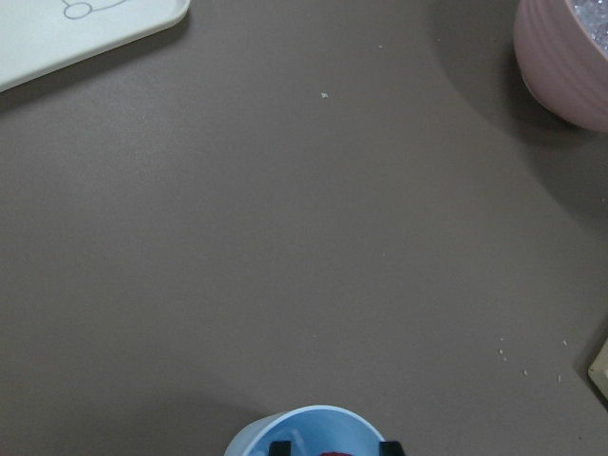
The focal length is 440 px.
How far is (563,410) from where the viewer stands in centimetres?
32.7

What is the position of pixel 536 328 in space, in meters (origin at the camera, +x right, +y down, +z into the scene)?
(0.180, 0.076, 0.343)

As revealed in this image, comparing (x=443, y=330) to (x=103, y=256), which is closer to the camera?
(x=103, y=256)

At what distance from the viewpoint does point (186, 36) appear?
0.327 m

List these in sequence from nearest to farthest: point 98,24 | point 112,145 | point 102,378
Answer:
1. point 102,378
2. point 112,145
3. point 98,24

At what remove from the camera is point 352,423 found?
0.664 feet

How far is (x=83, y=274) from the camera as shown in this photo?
0.828ft

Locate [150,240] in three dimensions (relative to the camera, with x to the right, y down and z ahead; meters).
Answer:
(-0.094, 0.006, 0.271)

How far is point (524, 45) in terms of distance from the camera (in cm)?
38.7

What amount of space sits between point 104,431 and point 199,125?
0.645ft

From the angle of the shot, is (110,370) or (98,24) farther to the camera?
(98,24)

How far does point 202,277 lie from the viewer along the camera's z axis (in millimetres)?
274

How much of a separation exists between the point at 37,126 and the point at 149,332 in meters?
0.145

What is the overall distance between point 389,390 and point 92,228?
0.212 meters

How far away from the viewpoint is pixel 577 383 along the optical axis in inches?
13.35

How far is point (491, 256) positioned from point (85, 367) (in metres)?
0.295

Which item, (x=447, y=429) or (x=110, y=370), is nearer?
(x=110, y=370)

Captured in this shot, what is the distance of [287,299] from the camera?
0.287 meters

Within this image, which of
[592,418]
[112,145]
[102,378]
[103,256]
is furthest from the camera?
[592,418]

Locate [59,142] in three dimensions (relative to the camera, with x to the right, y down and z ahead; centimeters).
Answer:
(-15.1, -5.5, 27.2)

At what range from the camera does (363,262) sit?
0.314 metres

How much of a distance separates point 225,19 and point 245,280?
0.680ft

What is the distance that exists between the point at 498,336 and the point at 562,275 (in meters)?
0.093
